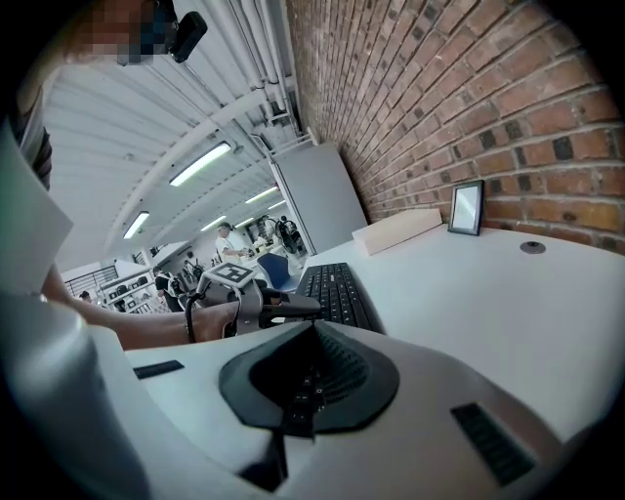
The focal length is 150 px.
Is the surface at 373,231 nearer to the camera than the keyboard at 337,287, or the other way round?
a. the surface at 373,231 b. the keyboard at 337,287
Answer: b. the keyboard at 337,287
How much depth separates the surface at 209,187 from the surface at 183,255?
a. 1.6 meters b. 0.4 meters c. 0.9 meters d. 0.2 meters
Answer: c. 0.9 meters
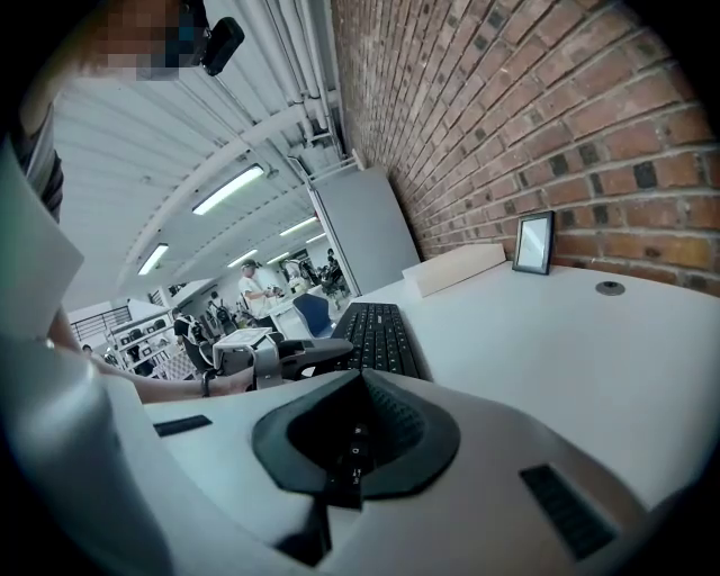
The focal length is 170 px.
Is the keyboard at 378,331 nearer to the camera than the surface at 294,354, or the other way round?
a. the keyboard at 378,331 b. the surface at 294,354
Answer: b. the surface at 294,354
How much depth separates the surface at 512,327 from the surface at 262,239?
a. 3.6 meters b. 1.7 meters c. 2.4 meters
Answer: a. 3.6 meters
